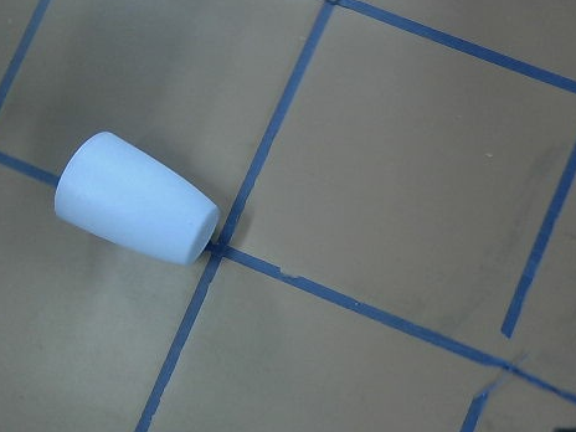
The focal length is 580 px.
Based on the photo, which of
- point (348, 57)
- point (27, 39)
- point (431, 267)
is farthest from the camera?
point (27, 39)

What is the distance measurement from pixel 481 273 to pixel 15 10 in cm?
47.4

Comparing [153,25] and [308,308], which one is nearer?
[308,308]

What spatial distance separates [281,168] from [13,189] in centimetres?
23.8

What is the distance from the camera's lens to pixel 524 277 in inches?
17.90

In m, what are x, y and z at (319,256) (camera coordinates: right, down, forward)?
(0.027, 0.034, 0.480)

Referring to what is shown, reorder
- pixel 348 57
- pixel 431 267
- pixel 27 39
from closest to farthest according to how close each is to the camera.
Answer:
1. pixel 431 267
2. pixel 348 57
3. pixel 27 39

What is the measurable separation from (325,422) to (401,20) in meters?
0.344

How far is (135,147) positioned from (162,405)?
0.727ft

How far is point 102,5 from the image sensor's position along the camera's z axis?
0.534m

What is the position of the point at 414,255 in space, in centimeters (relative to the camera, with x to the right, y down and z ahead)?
(10.4, 3.2, 46.9)

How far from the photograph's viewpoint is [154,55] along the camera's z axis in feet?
1.712

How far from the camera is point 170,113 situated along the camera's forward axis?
0.514m

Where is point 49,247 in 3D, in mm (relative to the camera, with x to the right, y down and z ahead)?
(-206, 28, 513)

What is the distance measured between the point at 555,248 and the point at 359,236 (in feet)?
0.522

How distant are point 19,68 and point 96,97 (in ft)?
0.255

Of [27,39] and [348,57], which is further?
[27,39]

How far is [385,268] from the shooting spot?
1.546 feet

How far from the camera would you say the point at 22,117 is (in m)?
0.531

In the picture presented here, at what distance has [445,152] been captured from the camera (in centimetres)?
47.6

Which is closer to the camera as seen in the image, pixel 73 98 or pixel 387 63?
pixel 387 63

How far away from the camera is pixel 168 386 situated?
484 millimetres

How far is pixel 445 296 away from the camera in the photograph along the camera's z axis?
0.462 m
